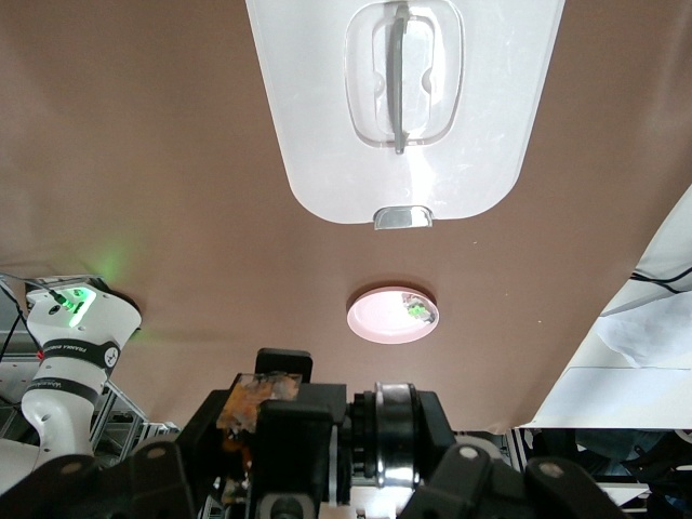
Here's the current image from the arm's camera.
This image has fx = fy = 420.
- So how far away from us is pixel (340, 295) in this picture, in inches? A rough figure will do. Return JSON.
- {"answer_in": 32}
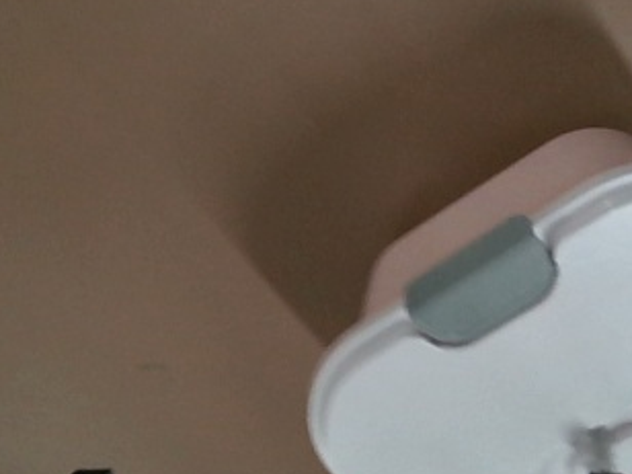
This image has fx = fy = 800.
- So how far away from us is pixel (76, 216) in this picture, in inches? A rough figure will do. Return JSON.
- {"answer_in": 20}
